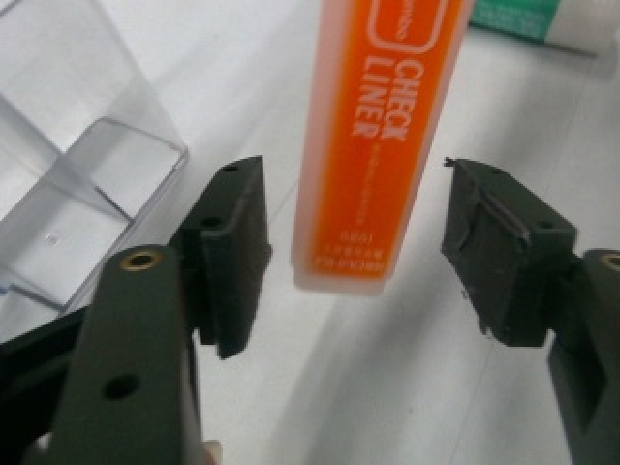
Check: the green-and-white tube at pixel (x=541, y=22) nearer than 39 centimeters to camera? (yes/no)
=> yes
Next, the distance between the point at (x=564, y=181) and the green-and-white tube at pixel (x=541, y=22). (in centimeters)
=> 7.7
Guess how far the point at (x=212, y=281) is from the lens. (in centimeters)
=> 8.3
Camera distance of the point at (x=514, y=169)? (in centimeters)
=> 16.5
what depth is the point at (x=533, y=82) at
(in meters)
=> 0.184
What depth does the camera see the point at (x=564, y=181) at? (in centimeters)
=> 15.9
